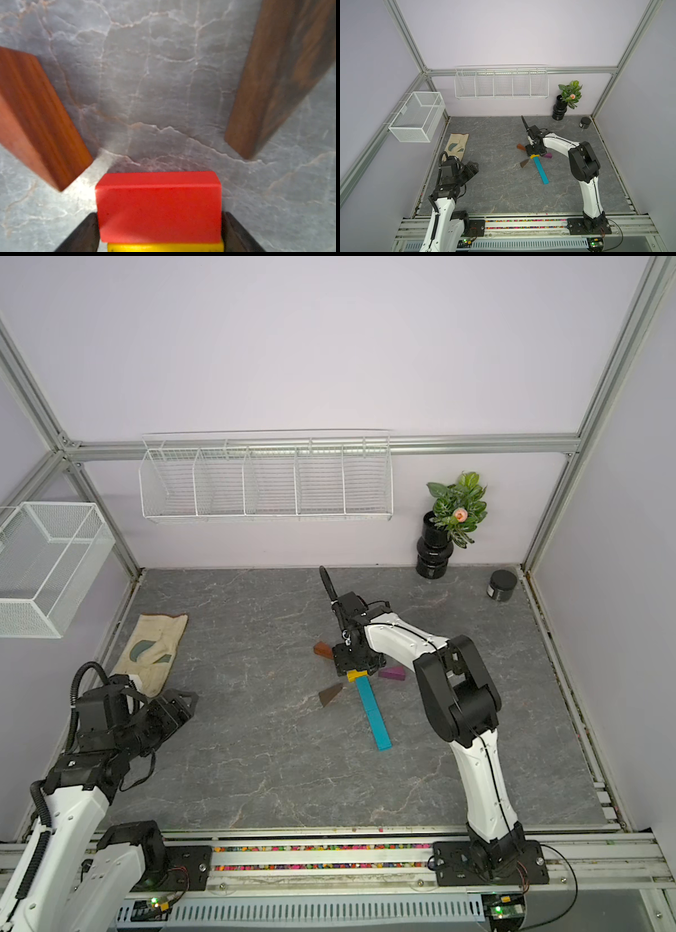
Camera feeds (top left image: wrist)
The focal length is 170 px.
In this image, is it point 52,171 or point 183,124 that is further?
point 183,124

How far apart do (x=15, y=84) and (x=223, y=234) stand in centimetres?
11.7

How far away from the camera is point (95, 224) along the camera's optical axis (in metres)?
0.085

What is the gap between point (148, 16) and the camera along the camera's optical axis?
79mm

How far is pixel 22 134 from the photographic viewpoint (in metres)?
0.060

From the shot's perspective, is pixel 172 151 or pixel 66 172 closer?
pixel 66 172

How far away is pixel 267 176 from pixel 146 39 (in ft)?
0.291

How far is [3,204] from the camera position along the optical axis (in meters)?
0.095

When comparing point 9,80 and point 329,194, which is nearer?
point 9,80

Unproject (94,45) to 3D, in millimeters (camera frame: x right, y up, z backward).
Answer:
(-36, 36, -80)

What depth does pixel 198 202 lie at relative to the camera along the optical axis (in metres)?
0.080

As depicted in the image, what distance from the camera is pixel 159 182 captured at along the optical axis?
0.081m

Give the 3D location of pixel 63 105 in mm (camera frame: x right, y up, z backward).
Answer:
(-54, 10, -85)

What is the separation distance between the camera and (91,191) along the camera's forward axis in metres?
0.094

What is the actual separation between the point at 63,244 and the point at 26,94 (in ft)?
0.195

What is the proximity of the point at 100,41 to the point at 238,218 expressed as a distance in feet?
0.368

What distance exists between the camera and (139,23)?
0.079 metres

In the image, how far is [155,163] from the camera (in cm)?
9.1

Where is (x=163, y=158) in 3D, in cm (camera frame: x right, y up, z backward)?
(-0.3, -1.6, -9.1)

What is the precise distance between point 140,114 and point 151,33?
36 mm
